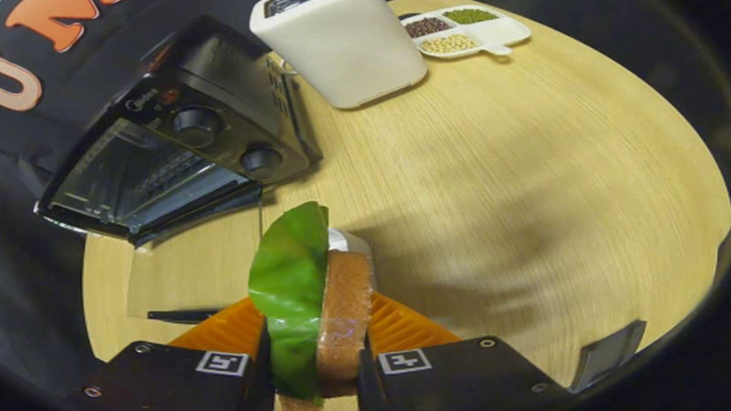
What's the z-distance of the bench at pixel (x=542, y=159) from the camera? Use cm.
19.4 centimeters
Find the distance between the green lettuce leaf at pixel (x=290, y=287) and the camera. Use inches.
4.0 inches
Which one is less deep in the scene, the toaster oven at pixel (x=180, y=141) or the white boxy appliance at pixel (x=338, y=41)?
the toaster oven
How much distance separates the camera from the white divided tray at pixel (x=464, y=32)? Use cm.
26.9 centimeters
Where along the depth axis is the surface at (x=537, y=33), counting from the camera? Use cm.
23.0 centimeters
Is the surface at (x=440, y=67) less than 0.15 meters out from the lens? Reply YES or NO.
NO
